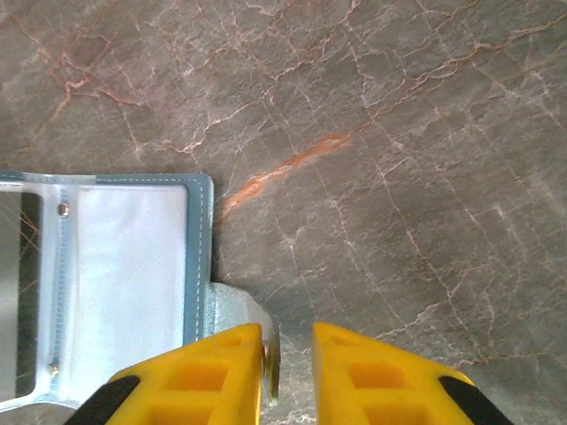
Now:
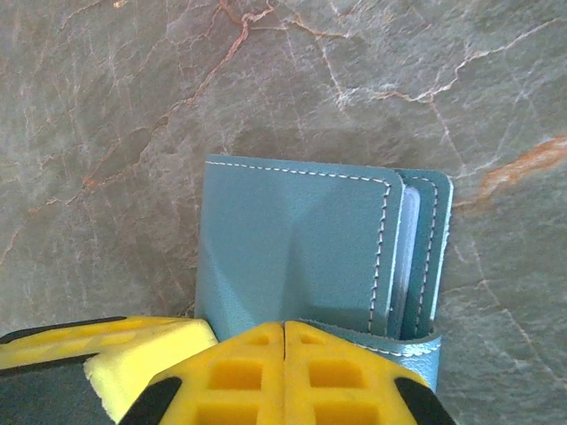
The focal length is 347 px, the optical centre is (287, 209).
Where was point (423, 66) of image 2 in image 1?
[186, 128]
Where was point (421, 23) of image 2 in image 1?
[183, 98]
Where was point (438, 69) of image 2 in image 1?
[194, 130]
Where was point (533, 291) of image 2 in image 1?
[253, 276]
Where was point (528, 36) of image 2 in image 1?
[239, 111]
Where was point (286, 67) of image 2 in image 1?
[99, 125]
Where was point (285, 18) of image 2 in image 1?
[97, 87]
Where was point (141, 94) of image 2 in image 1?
out of view
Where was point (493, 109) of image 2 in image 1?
[225, 157]
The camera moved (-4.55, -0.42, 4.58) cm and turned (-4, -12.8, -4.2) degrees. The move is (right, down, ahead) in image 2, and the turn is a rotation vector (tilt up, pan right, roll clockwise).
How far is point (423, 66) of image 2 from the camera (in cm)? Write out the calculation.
Same point in image 1: (186, 128)
Lens distortion: small
Without the rotation = (186, 128) rotated by (4, 12.8, 4.2) degrees = (272, 101)
Shift in x = 272 − 423 = -151 px
Pixels from centre = 272 − 287 = -15 px
Depth = (focal length × move right − pixels from centre × move ahead) / shift = (347 × (-4.55) − (-15) × 4.58) / (-151) = (-1578.85 − (-68.7)) / (-151) = -1510.15 / (-151) = 10.0 cm
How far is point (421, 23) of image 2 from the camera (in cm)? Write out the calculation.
Same point in image 1: (183, 98)
Lens distortion: small
Without the rotation = (183, 98) rotated by (4, 12.8, 4.2) degrees = (271, 71)
Shift in x = 271 − 421 = -150 px
Pixels from centre = 271 − 287 = -16 px
Depth = (focal length × move right − pixels from centre × move ahead) / shift = (347 × (-4.55) − (-16) × 4.58) / (-150) = (-1578.85 − (-73.28)) / (-150) = -1505.57 / (-150) = 10.0 cm
